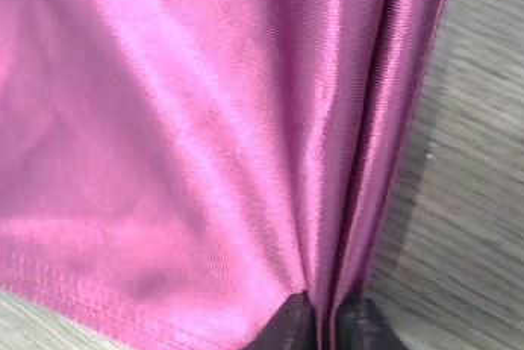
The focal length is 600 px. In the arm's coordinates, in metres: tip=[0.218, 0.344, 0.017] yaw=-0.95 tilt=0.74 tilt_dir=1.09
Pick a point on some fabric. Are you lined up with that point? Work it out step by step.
Fabric: at (135, 91)
Where the gripper would land, going straight down: (330, 314)
Error right in the image ~ -0.059 m
Error up in the image ~ 0.055 m
Image right, in the arm's axes = (cos(yaw), sin(yaw)) = (cos(-0.95), sin(-0.95)) = (0.582, -0.813)
Image up, in the arm's axes = (-sin(yaw), cos(yaw)) = (0.813, 0.582)
Move = error right * image right + error up * image up = -0.059 * (0.582, -0.813) + 0.055 * (0.813, 0.582) = (0.010, 0.080) m
New position = tip + move = (0.218, 0.344) + (0.010, 0.080) = (0.228, 0.424) m
Length of the move = sqrt(0.010**2 + 0.080**2) = 0.081 m
Lined up (within 0.02 m)? 0.081 >= 0.02, so no
